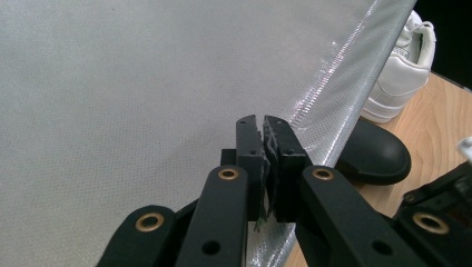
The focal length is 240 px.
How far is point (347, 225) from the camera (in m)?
0.054
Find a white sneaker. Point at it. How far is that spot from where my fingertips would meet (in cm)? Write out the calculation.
Where the fingertips would meet: at (257, 137), depth ≈ 11.2 cm
White sneaker: at (406, 72), depth ≈ 29.9 cm
Forward = object depth − fingertip depth = 29.9 − 11.2 = 18.7 cm
Right of the fingertips ≈ 20.3 cm
Down from the fingertips ≈ -7.8 cm
Total distance = √(forward² + right² + down²) = √(18.7² + 20.3² + (-7.8)²) = 28.7 cm
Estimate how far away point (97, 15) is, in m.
0.153
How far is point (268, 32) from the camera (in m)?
0.162
